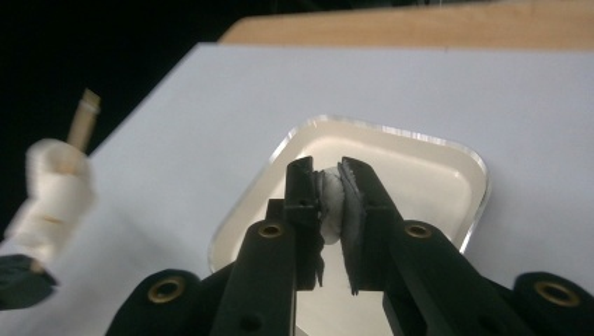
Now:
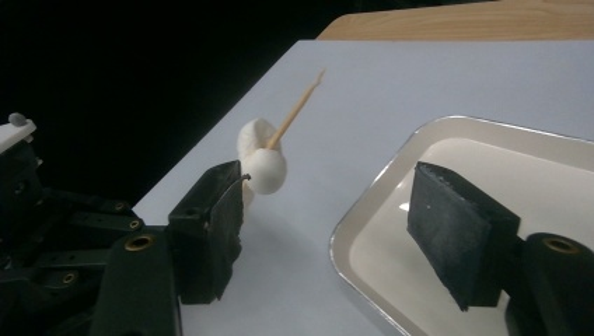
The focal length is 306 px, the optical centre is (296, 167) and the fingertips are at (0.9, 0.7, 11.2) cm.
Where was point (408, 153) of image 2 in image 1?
[285, 152]
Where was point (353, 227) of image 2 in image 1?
[235, 229]
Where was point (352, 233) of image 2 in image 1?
[234, 235]
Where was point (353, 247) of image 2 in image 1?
[234, 249]
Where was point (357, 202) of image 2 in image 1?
[238, 204]
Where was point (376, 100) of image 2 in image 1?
[264, 102]
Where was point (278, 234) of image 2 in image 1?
[163, 245]
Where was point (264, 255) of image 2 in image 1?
[148, 269]
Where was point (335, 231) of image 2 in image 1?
[215, 236]
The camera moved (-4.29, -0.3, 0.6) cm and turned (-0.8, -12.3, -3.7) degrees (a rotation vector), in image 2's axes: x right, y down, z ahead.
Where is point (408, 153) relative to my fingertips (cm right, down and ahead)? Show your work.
Same point in image 1: (285, 152)
Lens distortion: small
With the camera's turn undone = (285, 152) rotated by (0.8, 12.3, 3.7) degrees = (352, 149)
Disparity in x = 352 - 408 = -56 px
Pixels from centre = 352 - 296 = 56 px
Depth = (focal length * move right - pixels from centre * move ahead) / disparity = (306 * (-4.29) - 56 * 0.6) / (-56) = (-1312.74 - 33.6) / (-56) = -1346.34 / (-56) = 24.0 cm
Right of the camera = (x - centre x) * depth / focal length = (408 - 296) * 24.0 / 306 = 8.8 cm
Down from the camera = (y - centre y) * depth / focal length = (153 - 167) * 24.0 / 306 = -1.1 cm
From the fingertips = (right, down, depth) - fingertips = (8.8, -1.1, 24.0) - (0.9, 0.7, 11.2) = (7.9, -1.8, 12.8) cm
Would closing now pinch that exact spot? no
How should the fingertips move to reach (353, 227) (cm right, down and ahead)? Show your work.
Same point in image 1: (235, 229)
Lens distortion: small
With the camera's turn undone = (235, 229) rotated by (0.8, 12.3, 3.7) degrees = (298, 221)
Disparity in x = 298 - 353 = -55 px
Pixels from centre = 298 - 296 = 2 px
Depth = (focal length * move right - pixels from centre * move ahead) / disparity = (306 * (-4.29) - 2 * 0.6) / (-55) = (-1312.74 - 1.2) / (-55) = -1313.94 / (-55) = 23.9 cm
Right of the camera = (x - centre x) * depth / focal length = (353 - 296) * 23.9 / 306 = 4.5 cm
Down from the camera = (y - centre y) * depth / focal length = (227 - 167) * 23.9 / 306 = 4.7 cm
From the fingertips = (right, down, depth) - fingertips = (4.5, 4.7, 23.9) - (0.9, 0.7, 11.2) = (3.6, 4.0, 12.7) cm
Would closing now pinch that exact spot? no
